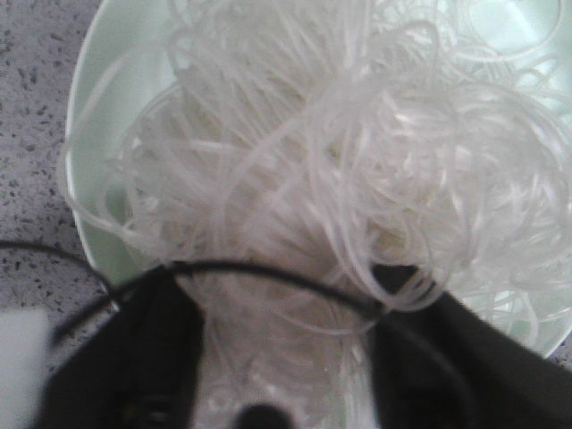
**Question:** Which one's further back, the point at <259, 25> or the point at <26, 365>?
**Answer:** the point at <259, 25>

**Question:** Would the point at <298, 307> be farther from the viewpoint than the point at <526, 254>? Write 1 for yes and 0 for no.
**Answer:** 0

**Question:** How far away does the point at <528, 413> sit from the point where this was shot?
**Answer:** 6.4 centimetres

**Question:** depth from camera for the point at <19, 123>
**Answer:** 15.1 centimetres

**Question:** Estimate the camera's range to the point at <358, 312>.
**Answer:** 10.0 centimetres

